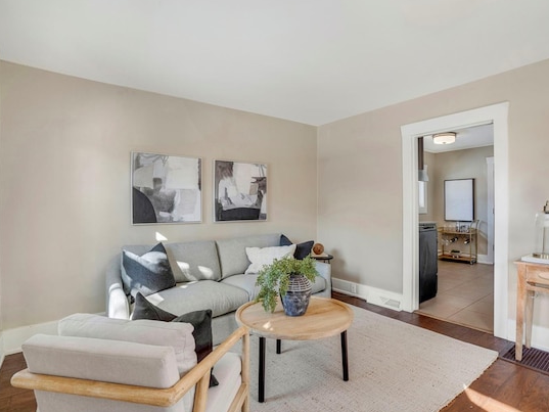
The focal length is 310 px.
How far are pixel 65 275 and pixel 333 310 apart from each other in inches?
98.6

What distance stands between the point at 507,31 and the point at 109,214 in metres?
3.76

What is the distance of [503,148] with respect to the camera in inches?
108

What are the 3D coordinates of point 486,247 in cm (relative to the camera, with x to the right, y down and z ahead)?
(454, 89, 634)

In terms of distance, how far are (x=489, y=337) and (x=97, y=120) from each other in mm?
4313

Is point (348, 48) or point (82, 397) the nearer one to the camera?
point (82, 397)

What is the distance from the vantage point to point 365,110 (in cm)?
401

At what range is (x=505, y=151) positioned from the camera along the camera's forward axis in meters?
2.73

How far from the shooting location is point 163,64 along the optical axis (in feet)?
9.06

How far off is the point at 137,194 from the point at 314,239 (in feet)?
8.64

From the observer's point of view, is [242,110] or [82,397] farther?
[242,110]

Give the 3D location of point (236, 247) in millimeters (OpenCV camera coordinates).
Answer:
(-434, 488, 3629)

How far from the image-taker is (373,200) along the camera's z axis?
3.97 metres

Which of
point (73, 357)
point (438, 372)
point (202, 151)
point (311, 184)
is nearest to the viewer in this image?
point (73, 357)

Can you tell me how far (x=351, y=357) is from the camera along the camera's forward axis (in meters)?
2.49

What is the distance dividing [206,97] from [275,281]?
2416mm

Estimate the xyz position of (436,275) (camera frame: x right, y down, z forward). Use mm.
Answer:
(2228, 954, 4114)

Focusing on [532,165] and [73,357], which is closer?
[73,357]

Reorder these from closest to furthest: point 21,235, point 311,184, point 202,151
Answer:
point 21,235
point 202,151
point 311,184

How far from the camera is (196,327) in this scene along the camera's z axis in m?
1.36

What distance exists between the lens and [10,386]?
2.26m

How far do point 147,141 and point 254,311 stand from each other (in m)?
2.20

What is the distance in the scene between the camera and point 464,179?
6613mm
